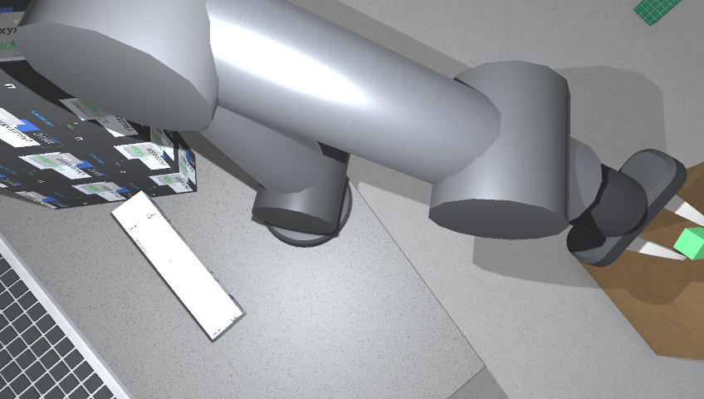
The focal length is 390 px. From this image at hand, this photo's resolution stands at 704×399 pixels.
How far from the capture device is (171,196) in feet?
1.81

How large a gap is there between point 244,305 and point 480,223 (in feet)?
1.14

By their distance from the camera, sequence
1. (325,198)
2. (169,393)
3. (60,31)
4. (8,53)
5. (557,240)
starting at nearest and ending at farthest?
(60,31)
(8,53)
(325,198)
(169,393)
(557,240)

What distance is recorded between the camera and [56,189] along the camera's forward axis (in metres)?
0.47

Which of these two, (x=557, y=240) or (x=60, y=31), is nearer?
(x=60, y=31)

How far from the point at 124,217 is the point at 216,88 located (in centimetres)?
36.4

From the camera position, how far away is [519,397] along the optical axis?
1159mm

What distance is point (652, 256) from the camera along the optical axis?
102.9 centimetres

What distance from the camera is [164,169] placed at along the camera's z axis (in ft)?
1.54

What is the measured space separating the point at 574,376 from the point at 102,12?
1.42 metres

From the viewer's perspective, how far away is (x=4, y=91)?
292 mm

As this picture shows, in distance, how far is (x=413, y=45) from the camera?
1.49 metres

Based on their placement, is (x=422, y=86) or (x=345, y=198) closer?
(x=422, y=86)

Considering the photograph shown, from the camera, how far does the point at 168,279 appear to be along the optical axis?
1.591 feet

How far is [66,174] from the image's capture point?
0.44 m

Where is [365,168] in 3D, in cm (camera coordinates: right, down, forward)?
(4.6, -10.5, 132.8)

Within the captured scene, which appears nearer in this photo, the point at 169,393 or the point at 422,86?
the point at 422,86

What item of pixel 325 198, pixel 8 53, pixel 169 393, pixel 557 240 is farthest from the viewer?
pixel 557 240

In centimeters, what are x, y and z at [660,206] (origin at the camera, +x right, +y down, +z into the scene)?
(27.2, 0.6, 34.7)

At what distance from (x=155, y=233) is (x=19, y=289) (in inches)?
6.87

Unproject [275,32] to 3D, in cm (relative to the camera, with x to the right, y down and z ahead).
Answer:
(-4.2, -9.1, 21.6)

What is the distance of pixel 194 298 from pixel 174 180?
15.0 centimetres

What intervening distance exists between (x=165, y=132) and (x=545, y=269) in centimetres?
121.9
